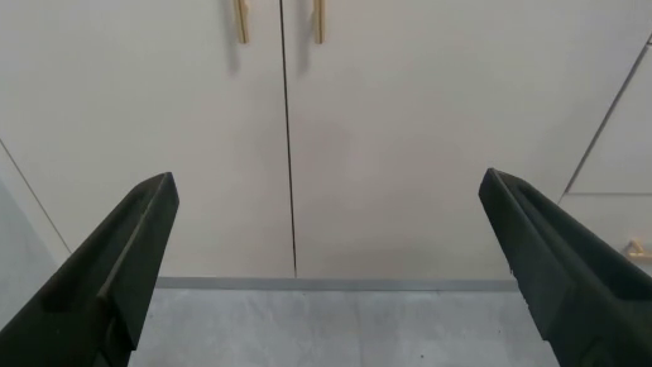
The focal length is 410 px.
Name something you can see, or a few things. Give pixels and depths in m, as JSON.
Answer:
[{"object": "cabinet doors", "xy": [403, 122], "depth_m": 0.540}]

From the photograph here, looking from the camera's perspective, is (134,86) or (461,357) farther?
(461,357)

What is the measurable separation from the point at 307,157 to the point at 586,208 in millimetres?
437

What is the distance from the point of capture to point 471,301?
84.4 cm

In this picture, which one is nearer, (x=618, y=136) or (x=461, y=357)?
(x=618, y=136)

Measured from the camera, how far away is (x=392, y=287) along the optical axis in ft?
2.80

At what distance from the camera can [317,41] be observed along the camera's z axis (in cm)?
46.3

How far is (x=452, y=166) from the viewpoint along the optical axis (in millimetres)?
589

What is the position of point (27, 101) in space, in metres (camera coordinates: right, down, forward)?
(-0.378, -0.103, 0.499)

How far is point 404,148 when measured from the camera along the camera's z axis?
1.859 feet

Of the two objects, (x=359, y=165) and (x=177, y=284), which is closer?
(x=359, y=165)

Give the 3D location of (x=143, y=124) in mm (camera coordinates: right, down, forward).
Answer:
(-239, -77, 526)

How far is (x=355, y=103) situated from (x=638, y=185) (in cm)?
44.1

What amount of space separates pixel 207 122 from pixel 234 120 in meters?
0.04

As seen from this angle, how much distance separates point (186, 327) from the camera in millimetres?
780

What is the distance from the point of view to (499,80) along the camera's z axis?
1.657ft

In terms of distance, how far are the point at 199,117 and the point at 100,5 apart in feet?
0.52

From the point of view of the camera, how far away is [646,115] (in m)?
0.54
